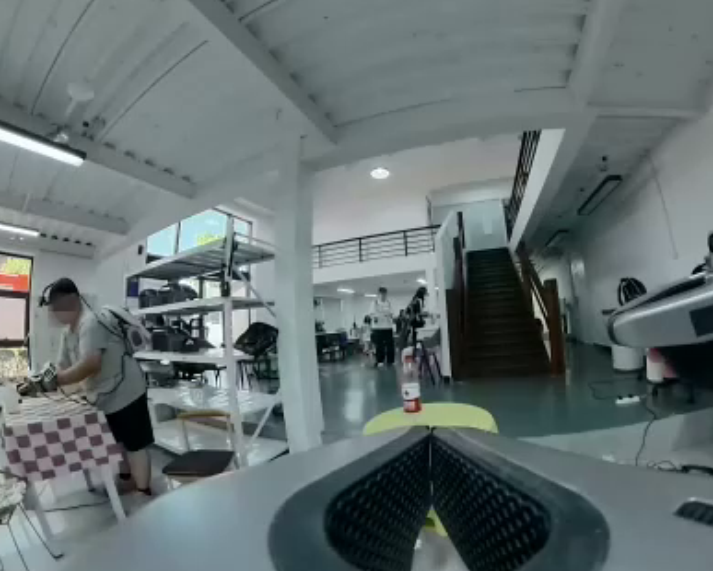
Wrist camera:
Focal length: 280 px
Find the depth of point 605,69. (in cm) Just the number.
117.6

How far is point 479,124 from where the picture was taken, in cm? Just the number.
181.9

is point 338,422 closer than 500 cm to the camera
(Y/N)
Y

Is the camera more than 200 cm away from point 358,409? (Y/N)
Y

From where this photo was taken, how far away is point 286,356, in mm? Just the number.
2245

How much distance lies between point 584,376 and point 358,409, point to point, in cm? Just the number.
270.9

